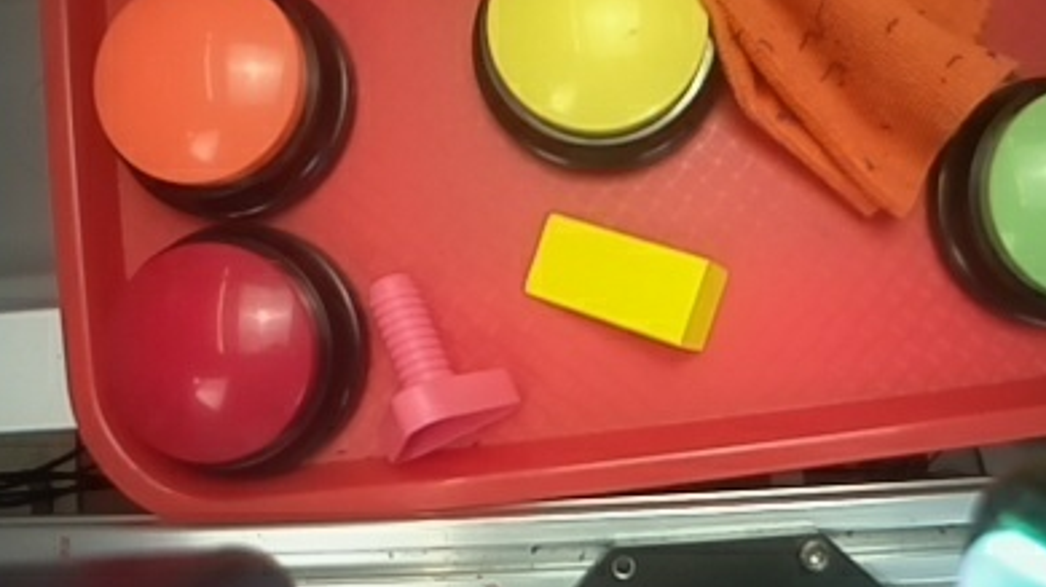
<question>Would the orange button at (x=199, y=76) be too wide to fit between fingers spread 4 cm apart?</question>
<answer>Yes.</answer>
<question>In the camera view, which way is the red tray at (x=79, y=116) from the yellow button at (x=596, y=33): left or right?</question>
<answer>left</answer>
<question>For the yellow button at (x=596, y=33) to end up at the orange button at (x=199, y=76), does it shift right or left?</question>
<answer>left</answer>
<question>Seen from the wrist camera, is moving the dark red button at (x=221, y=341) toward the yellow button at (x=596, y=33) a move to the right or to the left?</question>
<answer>right</answer>
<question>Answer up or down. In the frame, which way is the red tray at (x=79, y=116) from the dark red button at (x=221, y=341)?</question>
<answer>up</answer>
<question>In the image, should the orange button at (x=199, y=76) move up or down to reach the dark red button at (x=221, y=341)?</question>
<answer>down</answer>
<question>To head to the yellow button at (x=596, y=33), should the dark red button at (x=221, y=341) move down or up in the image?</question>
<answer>up</answer>
